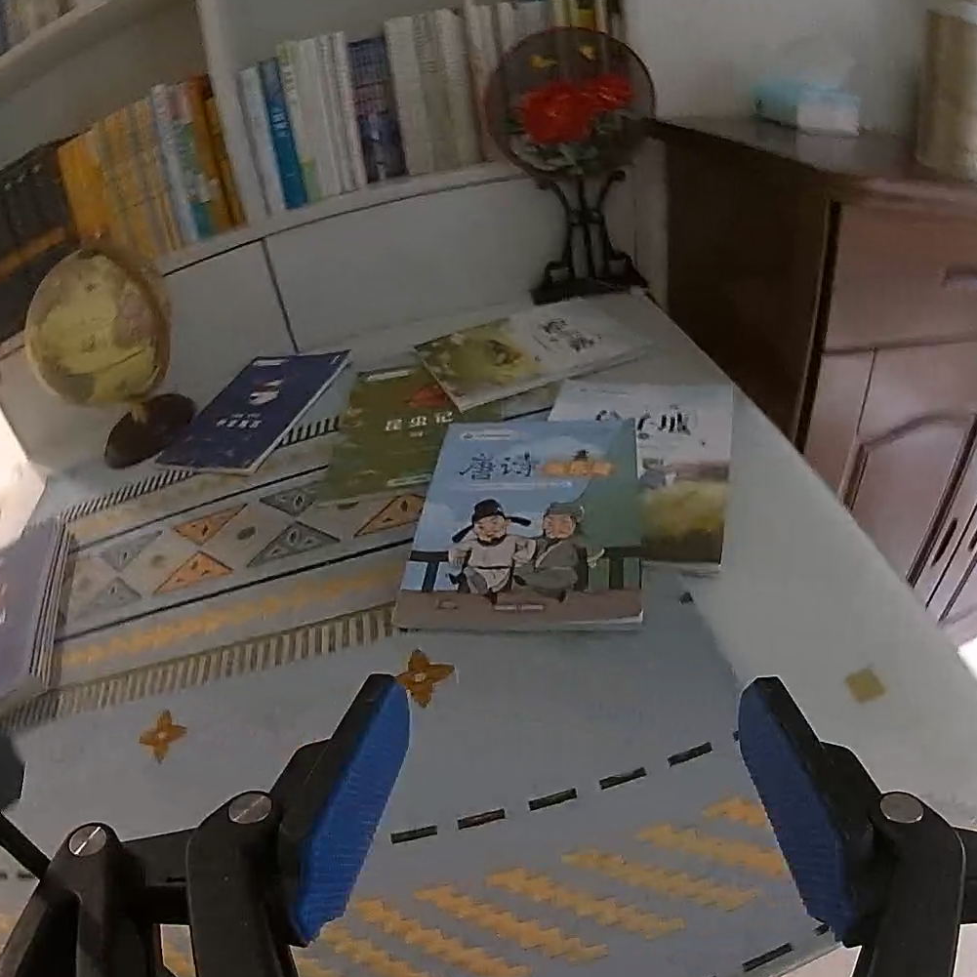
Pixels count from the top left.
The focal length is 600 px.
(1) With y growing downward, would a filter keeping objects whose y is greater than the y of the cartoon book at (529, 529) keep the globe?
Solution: no
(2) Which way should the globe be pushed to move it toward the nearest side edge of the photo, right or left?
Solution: left
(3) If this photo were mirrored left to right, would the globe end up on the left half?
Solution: no
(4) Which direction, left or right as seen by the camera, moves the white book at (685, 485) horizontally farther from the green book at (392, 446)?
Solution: right
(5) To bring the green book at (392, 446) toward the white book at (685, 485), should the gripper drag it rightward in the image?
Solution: yes
